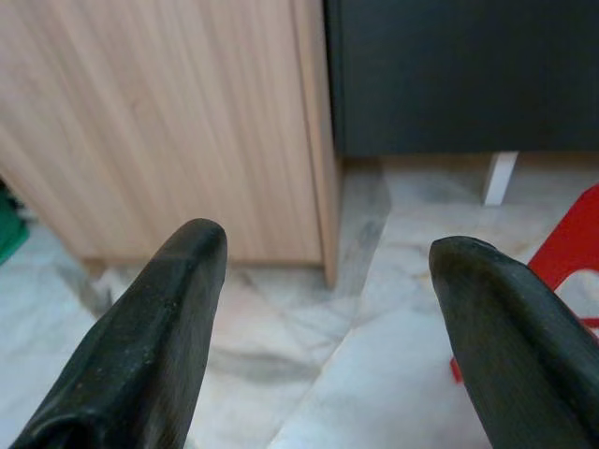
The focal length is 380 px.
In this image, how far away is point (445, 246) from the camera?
0.10 meters

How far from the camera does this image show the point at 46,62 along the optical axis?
1.608 feet

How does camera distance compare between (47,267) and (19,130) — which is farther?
(47,267)

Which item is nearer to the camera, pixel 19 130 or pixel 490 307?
pixel 490 307

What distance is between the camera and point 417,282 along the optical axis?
0.76m

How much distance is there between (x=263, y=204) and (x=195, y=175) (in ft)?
0.39

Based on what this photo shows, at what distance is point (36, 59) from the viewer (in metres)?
0.49

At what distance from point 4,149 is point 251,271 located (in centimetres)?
48.9

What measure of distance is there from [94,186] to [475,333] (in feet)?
2.29

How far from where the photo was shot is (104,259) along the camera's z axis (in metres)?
0.80

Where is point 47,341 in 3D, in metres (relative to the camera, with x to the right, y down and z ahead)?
(-0.519, 0.236, 0.767)

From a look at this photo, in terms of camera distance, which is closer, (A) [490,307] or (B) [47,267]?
(A) [490,307]

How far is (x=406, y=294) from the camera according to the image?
74.9 centimetres

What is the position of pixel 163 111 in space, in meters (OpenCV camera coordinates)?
(-0.193, -0.159, 0.524)

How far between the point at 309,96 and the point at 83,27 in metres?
0.28

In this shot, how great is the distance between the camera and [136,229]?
718mm

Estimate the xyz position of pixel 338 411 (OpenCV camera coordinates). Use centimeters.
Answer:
(5.9, 30.0, 61.2)

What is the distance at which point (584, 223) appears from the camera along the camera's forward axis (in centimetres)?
32.9

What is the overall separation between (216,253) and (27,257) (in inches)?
42.92

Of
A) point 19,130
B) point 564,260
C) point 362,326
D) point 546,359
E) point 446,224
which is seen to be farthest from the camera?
point 446,224

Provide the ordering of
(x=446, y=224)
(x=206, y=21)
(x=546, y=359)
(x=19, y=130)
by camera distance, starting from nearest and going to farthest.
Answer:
(x=546, y=359) < (x=206, y=21) < (x=19, y=130) < (x=446, y=224)

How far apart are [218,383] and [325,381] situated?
0.617 ft

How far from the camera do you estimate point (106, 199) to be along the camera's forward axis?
668mm
